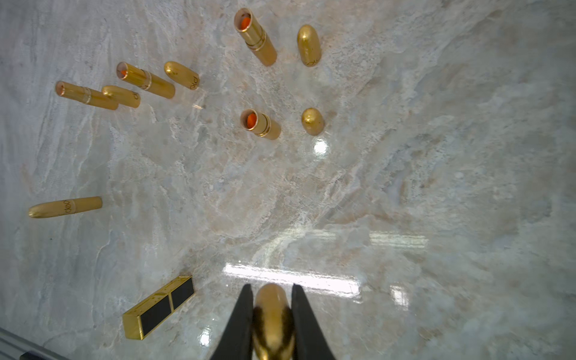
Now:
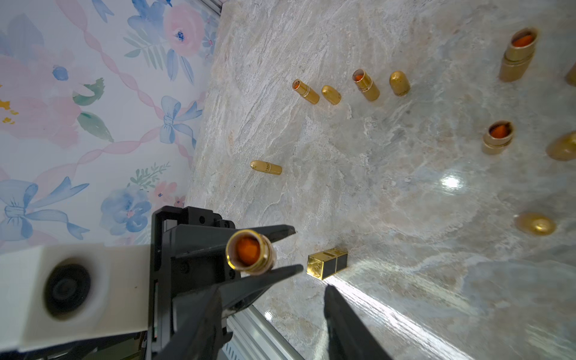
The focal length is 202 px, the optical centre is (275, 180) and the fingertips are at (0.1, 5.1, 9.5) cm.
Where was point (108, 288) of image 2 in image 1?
out of view
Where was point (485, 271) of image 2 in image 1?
[294, 251]
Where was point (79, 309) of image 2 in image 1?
out of view
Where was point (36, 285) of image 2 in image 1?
out of view
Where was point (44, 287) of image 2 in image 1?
out of view
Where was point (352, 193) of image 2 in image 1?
[179, 209]
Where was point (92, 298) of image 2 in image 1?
out of view
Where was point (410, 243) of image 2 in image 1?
[238, 245]
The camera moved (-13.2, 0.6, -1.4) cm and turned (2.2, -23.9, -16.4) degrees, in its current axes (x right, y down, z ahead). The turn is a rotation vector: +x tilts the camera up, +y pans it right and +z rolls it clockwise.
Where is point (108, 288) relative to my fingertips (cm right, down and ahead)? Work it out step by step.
Match in image 1: out of view, so can't triangulate
Estimated depth ~ 10.5 cm
Right of the camera ~ -8.7 cm
Down from the camera ~ 5.3 cm
Offset = (right, down, depth) - fingertips = (-8.7, 5.3, 10.5) - (0.1, 5.1, 9.5) = (-8.8, 0.2, 1.0) cm
Is that point where the fingertips would close? no
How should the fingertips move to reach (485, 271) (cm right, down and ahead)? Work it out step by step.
Match in image 1: (294, 251)
Lens distortion: small
Without the rotation = (294, 251) rotated by (-2.2, 23.9, 16.4) degrees = (361, 285)
Shift in x = 361 - 485 = -124 px
Pixels from centre = 361 - 275 = 86 px
Depth = (focal length * move right - pixels from centre * move ahead) / shift = (202 * (-13.2) - 86 * (-1.4)) / (-124) = (-2666.4 - (-120.4)) / (-124) = -2546 / (-124) = 20.5 cm
Right of the camera ~ 21.4 cm
Down from the camera ~ 8.8 cm
Offset = (right, down, depth) - fingertips = (21.4, 8.8, 20.5) - (0.1, 5.1, 9.5) = (21.3, 3.7, 11.0) cm
Is that point where the fingertips would close? no
